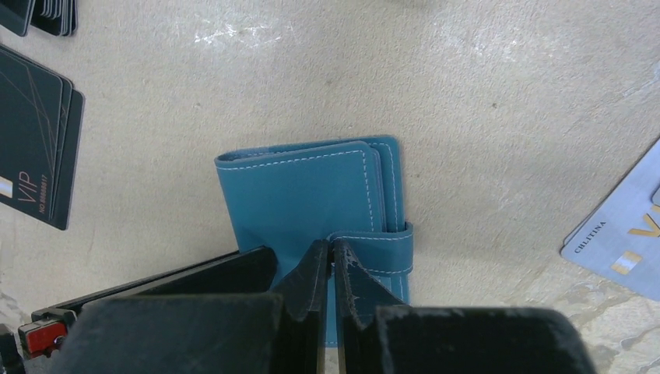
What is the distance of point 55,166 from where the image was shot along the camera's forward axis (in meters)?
0.175

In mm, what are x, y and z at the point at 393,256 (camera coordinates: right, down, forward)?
(25, 29, 150)

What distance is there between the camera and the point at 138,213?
181mm

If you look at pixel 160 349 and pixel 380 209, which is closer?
pixel 160 349

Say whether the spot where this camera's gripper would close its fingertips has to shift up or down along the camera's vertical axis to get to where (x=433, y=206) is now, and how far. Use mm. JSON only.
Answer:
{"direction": "up", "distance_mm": 19}

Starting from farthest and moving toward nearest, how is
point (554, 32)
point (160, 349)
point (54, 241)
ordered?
point (54, 241)
point (554, 32)
point (160, 349)

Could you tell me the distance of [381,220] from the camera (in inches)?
5.93

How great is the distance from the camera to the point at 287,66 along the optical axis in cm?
14.2

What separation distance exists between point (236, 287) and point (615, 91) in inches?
6.82

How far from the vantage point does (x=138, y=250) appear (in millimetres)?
191

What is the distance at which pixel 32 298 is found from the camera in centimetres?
21.9

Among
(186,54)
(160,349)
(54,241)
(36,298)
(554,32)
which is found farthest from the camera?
(36,298)

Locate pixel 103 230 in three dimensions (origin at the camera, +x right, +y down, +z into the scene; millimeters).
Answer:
(-131, 22, 189)

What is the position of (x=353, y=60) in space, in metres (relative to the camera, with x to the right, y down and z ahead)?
(0.007, -0.053, 0.137)

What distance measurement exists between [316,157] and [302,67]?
0.125 ft

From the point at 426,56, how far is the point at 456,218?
0.073 m

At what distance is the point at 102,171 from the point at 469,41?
18.5 centimetres

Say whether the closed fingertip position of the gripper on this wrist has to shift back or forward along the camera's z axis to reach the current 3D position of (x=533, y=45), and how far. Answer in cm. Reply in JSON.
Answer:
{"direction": "back", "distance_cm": 2.1}

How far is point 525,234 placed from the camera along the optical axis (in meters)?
0.155

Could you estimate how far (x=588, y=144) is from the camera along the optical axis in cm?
13.7

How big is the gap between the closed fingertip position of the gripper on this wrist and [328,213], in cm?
1.7

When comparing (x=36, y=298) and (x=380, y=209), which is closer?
(x=380, y=209)

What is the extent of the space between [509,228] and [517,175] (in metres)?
0.026

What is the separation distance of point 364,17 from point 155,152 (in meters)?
0.117

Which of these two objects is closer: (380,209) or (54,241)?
(380,209)

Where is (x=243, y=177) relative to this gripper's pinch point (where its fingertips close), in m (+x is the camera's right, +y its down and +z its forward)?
(-0.040, -0.033, 0.004)

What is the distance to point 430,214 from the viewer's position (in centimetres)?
15.8
